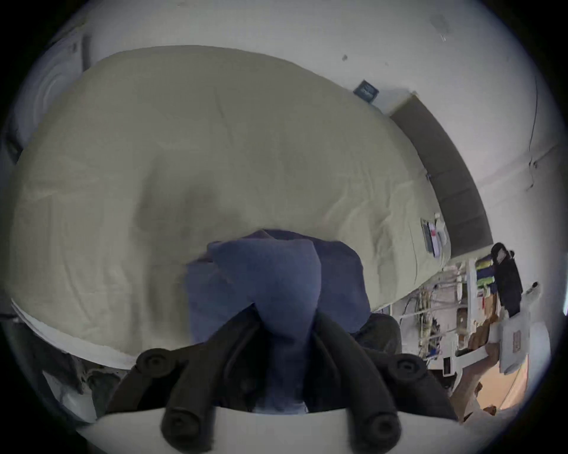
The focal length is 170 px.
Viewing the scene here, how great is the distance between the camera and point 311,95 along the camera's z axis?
0.503m

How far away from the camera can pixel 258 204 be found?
262 millimetres

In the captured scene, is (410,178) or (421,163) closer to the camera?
(410,178)

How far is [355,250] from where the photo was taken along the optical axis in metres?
0.326

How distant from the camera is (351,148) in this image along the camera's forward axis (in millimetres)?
456

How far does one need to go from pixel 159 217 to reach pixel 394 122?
4.836 ft

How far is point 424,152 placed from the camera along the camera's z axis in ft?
2.477

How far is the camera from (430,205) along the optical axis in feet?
2.122

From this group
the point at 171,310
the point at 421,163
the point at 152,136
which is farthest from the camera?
the point at 421,163

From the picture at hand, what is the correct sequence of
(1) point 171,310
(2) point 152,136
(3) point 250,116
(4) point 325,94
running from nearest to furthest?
(1) point 171,310 → (2) point 152,136 → (3) point 250,116 → (4) point 325,94

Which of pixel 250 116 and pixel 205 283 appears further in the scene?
pixel 250 116

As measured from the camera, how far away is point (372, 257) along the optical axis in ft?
1.132

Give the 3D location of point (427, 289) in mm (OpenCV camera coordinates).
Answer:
(1419, 615, 1197)

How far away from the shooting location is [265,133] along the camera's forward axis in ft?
1.055

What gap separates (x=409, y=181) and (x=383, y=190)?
0.301 m

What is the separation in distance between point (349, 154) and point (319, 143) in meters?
0.108

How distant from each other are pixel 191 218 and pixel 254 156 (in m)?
0.160

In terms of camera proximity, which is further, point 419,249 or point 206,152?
point 419,249

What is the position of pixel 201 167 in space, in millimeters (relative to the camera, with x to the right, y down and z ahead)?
(-135, -98, 239)

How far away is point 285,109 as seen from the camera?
1.274 feet

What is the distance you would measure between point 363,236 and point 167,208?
1.237 ft

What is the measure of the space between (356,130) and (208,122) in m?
0.525

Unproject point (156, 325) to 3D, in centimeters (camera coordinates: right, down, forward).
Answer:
(-16.2, 12.3, 14.8)
